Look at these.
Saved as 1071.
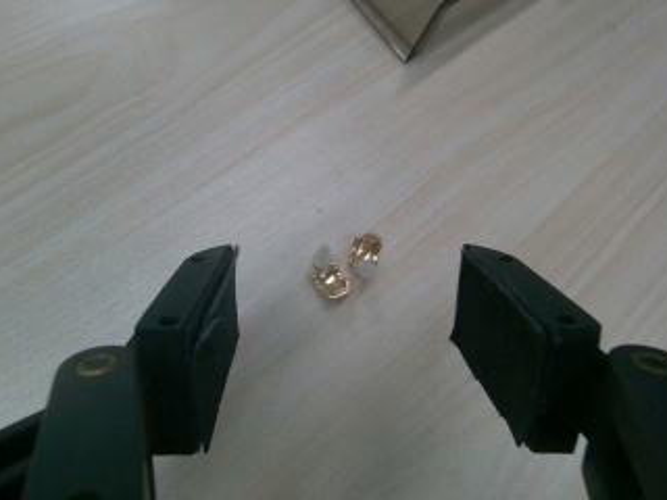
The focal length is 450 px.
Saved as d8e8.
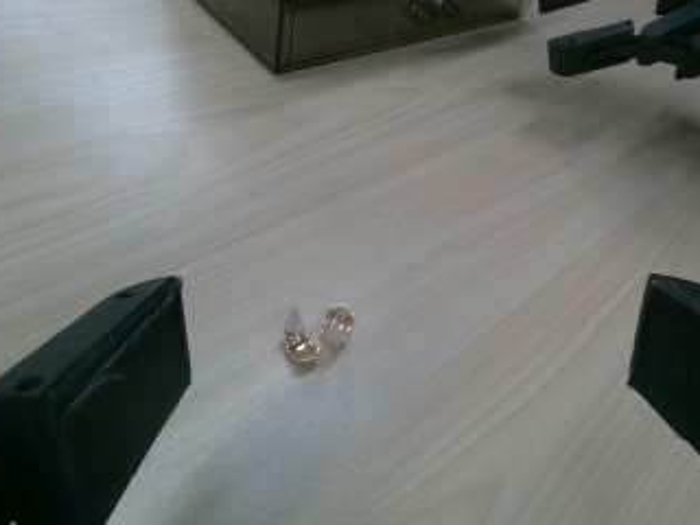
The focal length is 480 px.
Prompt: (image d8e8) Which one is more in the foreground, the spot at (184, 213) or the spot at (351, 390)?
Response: The spot at (351, 390)

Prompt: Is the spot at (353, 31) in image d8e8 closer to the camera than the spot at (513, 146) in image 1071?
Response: Nope

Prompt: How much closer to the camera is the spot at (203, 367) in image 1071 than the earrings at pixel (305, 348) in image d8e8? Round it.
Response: 0.08 metres

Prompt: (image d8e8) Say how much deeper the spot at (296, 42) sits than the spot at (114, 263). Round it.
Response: About 0.08 metres

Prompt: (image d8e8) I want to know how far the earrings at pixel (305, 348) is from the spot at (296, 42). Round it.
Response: About 0.17 metres

